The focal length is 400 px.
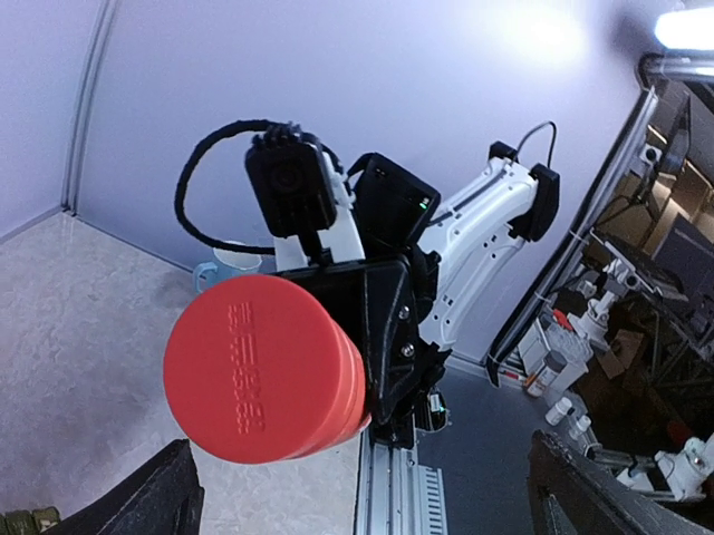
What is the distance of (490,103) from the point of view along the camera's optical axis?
2.015 ft

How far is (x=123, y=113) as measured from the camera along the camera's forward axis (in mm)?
651

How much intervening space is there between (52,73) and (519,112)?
0.850 meters

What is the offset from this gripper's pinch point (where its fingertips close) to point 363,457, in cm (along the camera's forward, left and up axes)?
(41.0, -0.6, -21.2)

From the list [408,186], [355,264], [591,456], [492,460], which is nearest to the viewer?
[355,264]

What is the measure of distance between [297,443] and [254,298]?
0.131 feet

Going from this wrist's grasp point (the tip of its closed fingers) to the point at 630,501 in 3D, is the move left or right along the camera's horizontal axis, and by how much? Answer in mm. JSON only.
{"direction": "right", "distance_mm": 52}

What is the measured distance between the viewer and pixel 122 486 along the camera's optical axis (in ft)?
0.216

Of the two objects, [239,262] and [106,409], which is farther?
[239,262]

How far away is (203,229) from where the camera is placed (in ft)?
2.443

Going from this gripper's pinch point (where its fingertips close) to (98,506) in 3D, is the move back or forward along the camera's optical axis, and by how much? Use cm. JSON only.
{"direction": "back", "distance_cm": 3.7}

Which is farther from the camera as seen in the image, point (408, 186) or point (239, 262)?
point (239, 262)

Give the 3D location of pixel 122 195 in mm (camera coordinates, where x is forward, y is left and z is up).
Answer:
(728, 502, 155)

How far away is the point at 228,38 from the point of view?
23.19 inches

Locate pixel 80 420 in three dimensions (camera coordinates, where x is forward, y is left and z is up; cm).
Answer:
(35.8, 32.5, -17.9)

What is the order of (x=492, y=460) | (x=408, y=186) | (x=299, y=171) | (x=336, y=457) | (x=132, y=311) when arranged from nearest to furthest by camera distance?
(x=299, y=171) → (x=408, y=186) → (x=336, y=457) → (x=132, y=311) → (x=492, y=460)

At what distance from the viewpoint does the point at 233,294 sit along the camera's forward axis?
0.345ft

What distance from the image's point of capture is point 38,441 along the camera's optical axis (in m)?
0.305

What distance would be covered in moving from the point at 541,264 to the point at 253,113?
2.050 feet

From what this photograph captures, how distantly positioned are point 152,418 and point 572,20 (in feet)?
2.948

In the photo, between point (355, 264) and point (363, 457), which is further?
point (363, 457)

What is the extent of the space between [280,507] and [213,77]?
0.682 metres

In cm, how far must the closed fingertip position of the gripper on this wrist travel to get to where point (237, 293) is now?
5.7

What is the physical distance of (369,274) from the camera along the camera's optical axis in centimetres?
19.2

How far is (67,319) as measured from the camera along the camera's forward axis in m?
0.468

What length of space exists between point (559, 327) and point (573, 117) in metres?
0.504

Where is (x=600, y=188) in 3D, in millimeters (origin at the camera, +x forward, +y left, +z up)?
(648, -465, 152)
